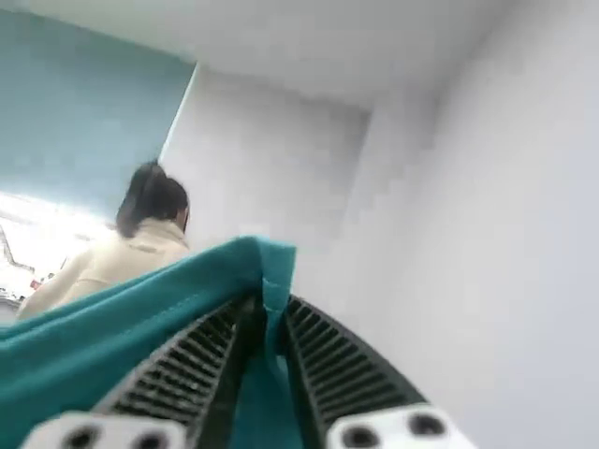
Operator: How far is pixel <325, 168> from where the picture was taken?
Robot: It's roughly 1.61m from the lens.
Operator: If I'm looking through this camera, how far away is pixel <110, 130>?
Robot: Estimated at 1.79m.
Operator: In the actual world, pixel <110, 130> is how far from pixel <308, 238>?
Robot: Around 0.96m.
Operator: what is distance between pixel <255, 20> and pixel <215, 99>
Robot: 0.38m or so.
